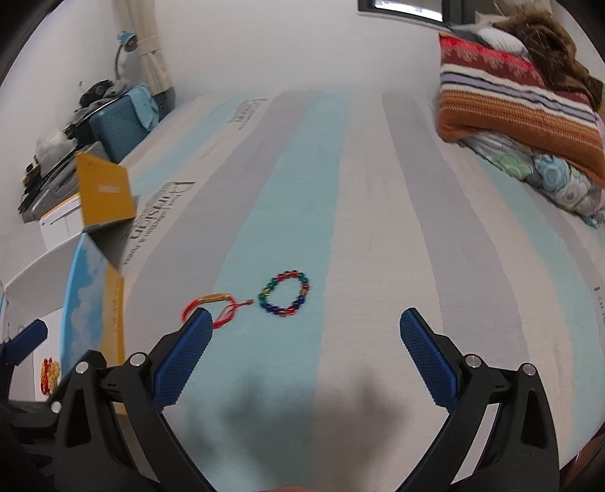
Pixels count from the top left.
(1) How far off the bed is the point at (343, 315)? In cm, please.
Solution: 0.0cm.
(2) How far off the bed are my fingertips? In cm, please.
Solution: 13.5cm.
